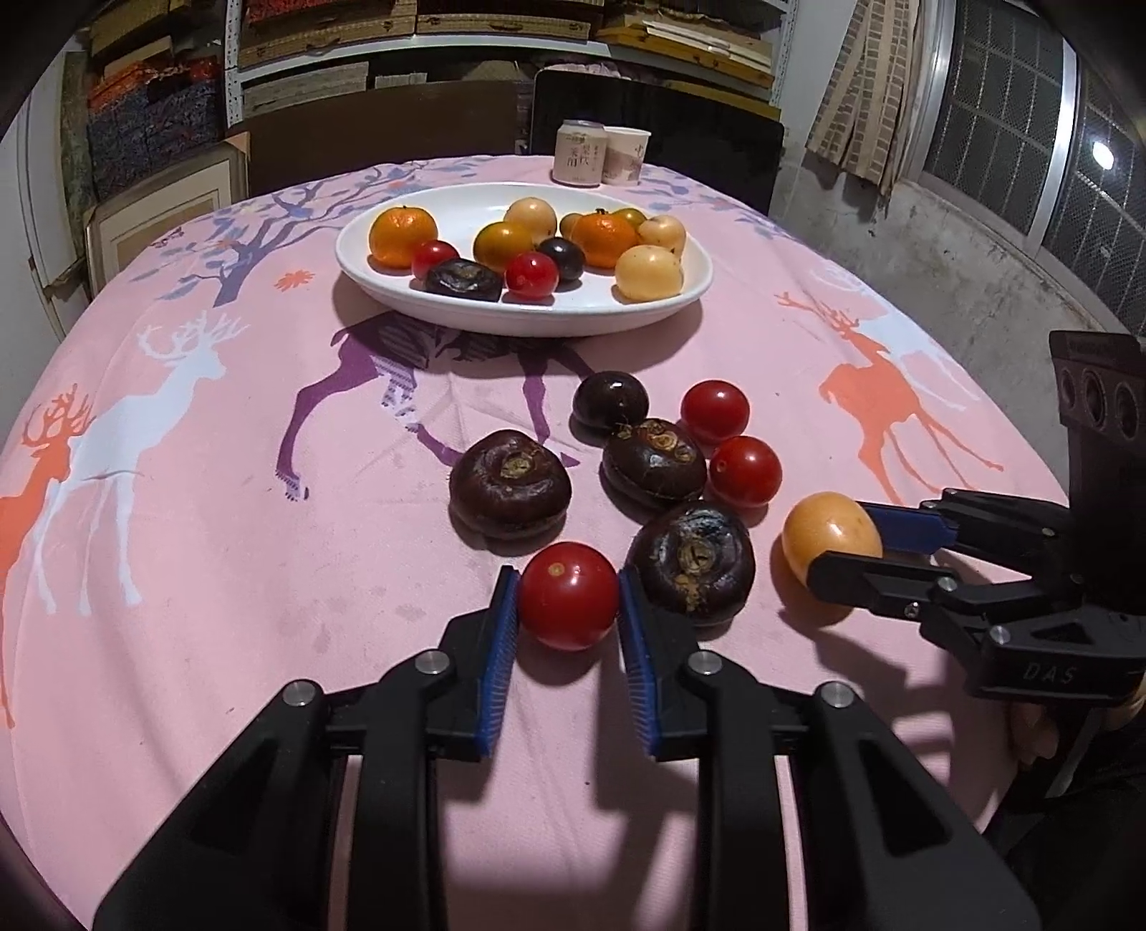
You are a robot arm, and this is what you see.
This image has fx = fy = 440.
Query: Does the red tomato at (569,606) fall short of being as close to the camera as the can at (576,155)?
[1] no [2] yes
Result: 1
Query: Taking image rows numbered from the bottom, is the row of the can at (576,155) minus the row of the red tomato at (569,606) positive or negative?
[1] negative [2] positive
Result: 2
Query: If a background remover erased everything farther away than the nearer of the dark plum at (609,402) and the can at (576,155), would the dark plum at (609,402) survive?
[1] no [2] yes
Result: 2
